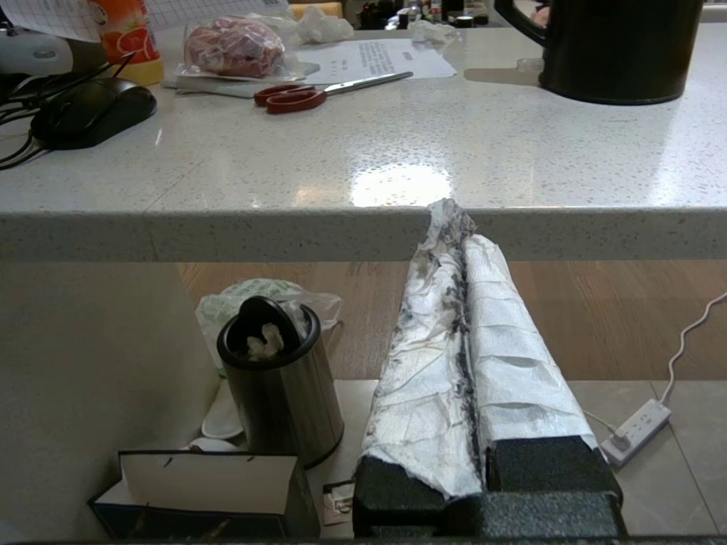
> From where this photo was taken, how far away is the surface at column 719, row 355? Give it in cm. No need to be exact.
Approximately 127cm
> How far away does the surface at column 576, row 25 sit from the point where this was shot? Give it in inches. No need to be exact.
Approximately 17in
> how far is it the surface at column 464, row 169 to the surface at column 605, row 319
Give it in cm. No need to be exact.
Approximately 129cm
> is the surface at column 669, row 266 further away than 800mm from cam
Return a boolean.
True
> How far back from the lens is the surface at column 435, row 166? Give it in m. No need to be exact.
Approximately 0.35m
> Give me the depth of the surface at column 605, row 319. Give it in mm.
Approximately 1432mm
